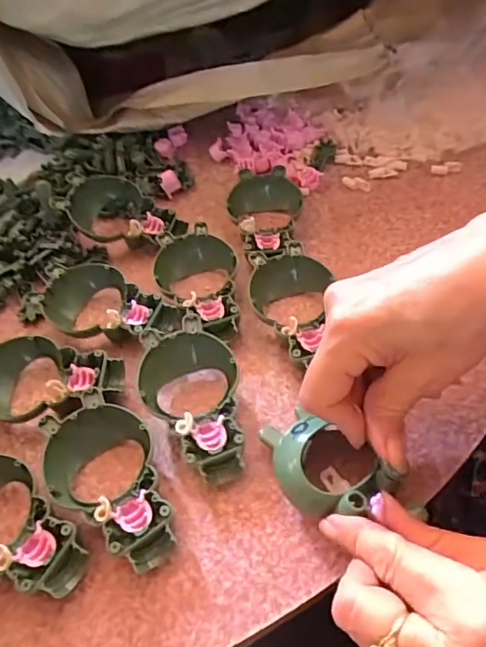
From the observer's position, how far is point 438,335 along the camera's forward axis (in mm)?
214

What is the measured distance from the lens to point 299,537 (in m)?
0.264

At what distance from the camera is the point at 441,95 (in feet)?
1.441

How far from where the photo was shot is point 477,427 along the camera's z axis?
0.292 meters

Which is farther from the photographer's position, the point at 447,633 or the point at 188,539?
the point at 188,539

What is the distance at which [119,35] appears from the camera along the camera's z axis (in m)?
0.447

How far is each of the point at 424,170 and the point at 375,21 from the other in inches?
5.73

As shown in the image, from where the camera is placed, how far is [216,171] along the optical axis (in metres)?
0.479

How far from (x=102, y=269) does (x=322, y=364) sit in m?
0.209

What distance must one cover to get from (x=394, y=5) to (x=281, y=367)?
1.222ft

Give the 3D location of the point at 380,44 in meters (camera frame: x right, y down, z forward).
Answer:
(0.119, -0.243, 0.439)

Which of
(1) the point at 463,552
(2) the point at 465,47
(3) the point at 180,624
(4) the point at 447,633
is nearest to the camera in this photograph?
(4) the point at 447,633

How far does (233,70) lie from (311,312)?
23.9cm

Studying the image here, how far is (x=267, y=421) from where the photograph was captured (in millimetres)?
308

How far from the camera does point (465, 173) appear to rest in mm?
436

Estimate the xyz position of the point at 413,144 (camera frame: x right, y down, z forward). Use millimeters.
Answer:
(155, -162, 457)

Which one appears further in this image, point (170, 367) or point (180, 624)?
point (170, 367)

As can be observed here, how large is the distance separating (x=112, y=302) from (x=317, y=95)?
0.263 metres

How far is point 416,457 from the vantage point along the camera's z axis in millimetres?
285

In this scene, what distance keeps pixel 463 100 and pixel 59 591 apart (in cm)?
48.0

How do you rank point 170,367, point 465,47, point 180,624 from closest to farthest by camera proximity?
point 180,624, point 170,367, point 465,47

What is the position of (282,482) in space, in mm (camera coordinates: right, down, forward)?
(21, 86, 273)

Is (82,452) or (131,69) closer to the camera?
(82,452)
